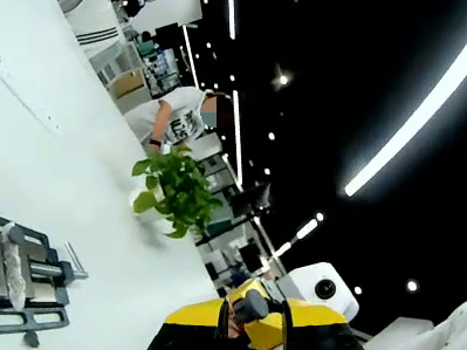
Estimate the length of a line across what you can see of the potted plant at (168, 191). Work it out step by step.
Real span ≈ 27.5 cm
Edge pixels: (148, 155), (189, 228)
Span in the image = sqrt((189 - 148)^2 + (228 - 155)^2) = 84 px
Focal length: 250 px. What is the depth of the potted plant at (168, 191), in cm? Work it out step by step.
Distance from the camera = focal length * real span / span in the image = 250 * 27.5 / 84 = 81.8 cm
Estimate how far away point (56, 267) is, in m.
0.231
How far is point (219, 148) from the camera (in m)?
5.641
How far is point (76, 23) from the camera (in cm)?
62.8
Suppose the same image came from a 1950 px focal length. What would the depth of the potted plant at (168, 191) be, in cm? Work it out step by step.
Distance from the camera = focal length * real span / span in the image = 1950 * 27.5 / 84 = 638.4 cm
